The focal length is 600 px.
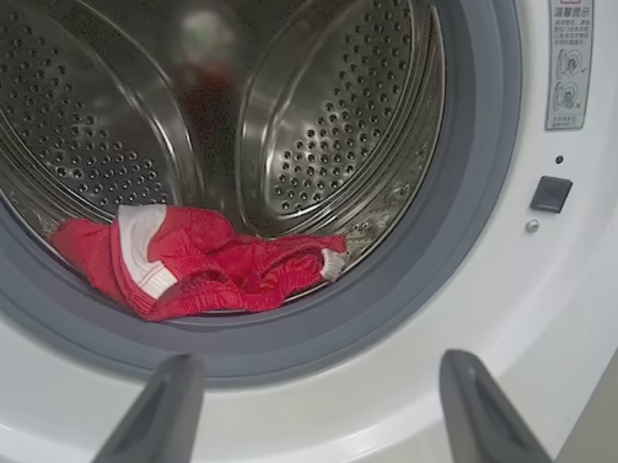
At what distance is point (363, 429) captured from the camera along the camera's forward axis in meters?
0.44

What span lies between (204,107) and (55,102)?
0.15 metres

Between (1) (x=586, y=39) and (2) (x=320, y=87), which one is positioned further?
(2) (x=320, y=87)

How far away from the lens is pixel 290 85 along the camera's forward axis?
638 mm

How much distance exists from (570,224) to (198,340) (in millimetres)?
256

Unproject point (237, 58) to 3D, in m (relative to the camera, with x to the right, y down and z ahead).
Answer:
(-0.072, -0.175, 0.623)

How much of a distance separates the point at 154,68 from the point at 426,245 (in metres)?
0.40

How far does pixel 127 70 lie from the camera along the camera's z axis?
63.7 cm

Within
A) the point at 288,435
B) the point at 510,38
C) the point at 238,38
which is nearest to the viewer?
the point at 510,38

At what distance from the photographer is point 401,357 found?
0.42 metres

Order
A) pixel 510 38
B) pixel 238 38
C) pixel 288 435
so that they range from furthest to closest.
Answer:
1. pixel 238 38
2. pixel 288 435
3. pixel 510 38

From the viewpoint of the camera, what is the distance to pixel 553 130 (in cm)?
35.2

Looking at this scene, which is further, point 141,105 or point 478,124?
point 141,105

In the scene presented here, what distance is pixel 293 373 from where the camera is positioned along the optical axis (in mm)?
405

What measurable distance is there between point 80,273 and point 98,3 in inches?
12.03

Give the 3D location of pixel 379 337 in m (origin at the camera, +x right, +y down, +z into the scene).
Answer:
(0.047, 0.072, 0.403)

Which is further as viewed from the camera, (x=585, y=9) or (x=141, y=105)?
(x=141, y=105)

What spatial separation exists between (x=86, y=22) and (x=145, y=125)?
0.380 ft

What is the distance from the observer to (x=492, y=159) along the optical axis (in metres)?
0.35

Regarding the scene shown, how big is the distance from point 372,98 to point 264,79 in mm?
118

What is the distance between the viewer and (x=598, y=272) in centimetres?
38.4

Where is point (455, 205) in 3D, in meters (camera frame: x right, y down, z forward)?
(0.088, -0.015, 0.364)

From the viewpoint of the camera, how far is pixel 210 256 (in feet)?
1.57
